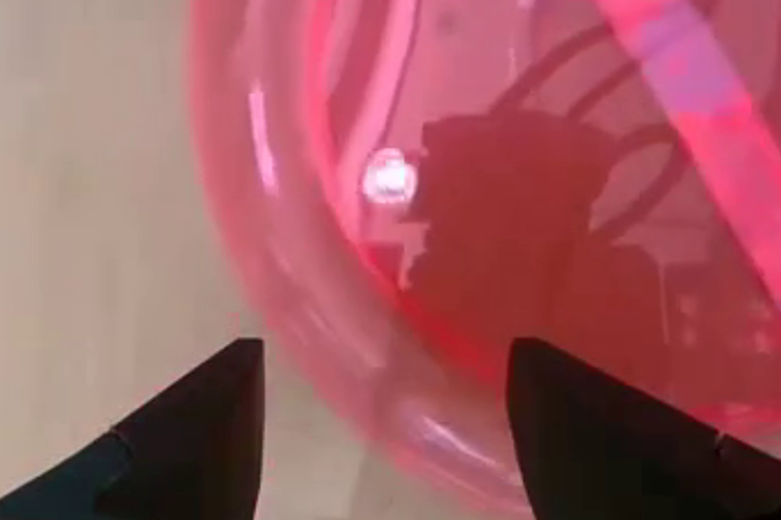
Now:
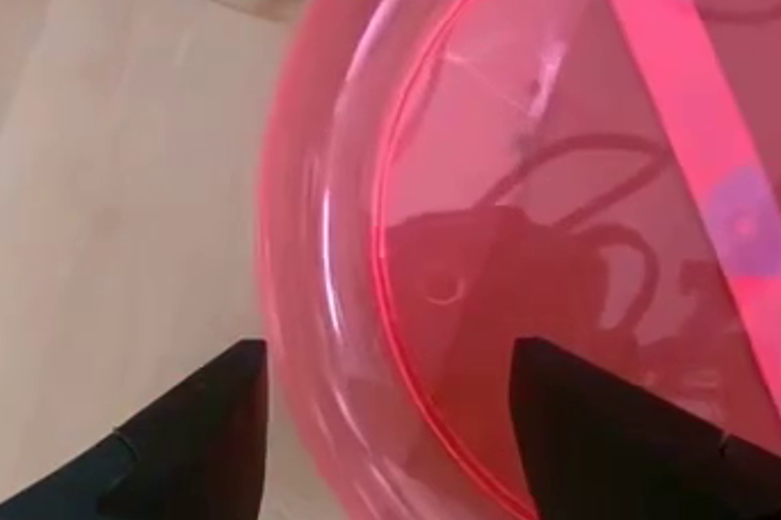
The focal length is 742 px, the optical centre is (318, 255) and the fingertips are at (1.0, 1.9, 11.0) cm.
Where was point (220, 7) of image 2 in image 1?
out of view
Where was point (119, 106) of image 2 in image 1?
[57, 69]
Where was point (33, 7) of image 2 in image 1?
out of view
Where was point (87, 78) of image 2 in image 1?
[19, 52]
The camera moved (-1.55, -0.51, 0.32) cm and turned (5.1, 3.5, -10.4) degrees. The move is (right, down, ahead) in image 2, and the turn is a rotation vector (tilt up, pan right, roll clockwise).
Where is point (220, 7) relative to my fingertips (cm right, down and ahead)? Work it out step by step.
In image 1: out of view, so can't triangulate
Estimated depth ≈ 13.8 cm
Right of the camera = (x − centre x) × depth ÷ focal length = (220 − 318) × 13.8 ÷ 742 = -1.8 cm
Down from the camera = (y − centre y) × depth ÷ focal length = (7 − 255) × 13.8 ÷ 742 = -4.6 cm
Offset = (right, down, depth) − fingertips = (-1.8, -4.6, 13.8) − (1.0, 1.9, 11.0) = (-2.8, -6.5, 2.8) cm
Between the fingers? no
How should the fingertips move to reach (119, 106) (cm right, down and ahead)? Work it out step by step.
In image 1: (57, 69)
Lens distortion: small
With the camera's turn undone = (57, 69) rotated by (-5.1, -3.5, 10.4) degrees = (44, 86)
Parallax in x = 44 − 119 = -75 px
Pixels from centre = 44 − 318 = -274 px
Depth = (focal length × move right − pixels from centre × move ahead) ÷ parallax = (742 × (-1.55) − (-274) × 0.32) ÷ (-75) = (-1150.1 − (-87.68)) ÷ (-75) = -1062.42 ÷ (-75) = 14.2 cm
Right of the camera = (x − centre x) × depth ÷ focal length = (119 − 318) × 14.2 ÷ 742 = -3.8 cm
Down from the camera = (y − centre y) × depth ÷ focal length = (106 − 255) × 14.2 ÷ 742 = -2.9 cm
Offset = (right, down, depth) − fingertips = (-3.8, -2.9, 14.2) − (1.0, 1.9, 11.0) = (-4.8, -4.8, 3.2) cm
Between the fingers? no
